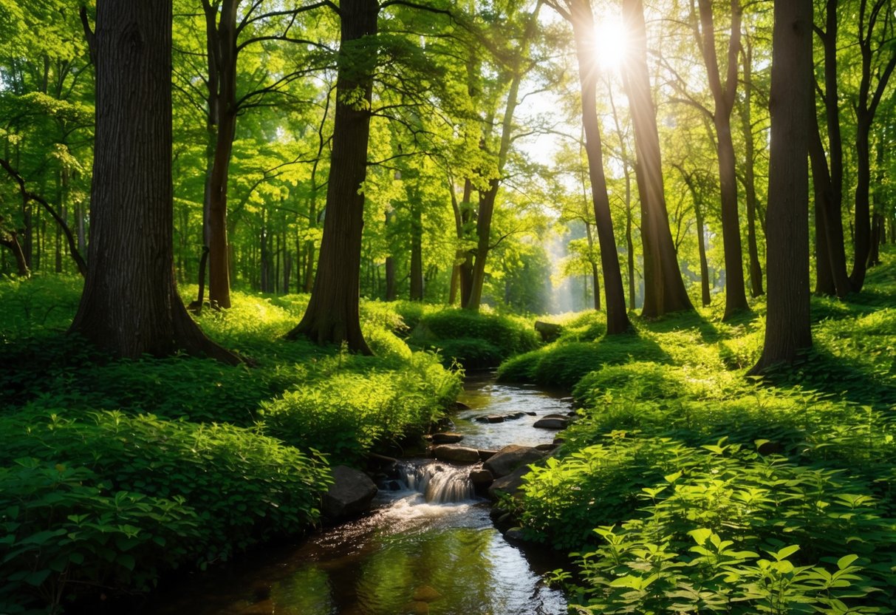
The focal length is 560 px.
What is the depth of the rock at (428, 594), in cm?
482.0
